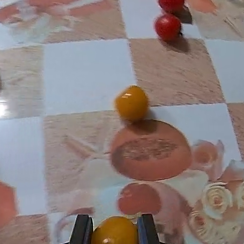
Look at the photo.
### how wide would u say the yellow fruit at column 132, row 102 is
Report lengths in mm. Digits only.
21

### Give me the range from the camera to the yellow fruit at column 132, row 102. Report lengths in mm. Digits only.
171

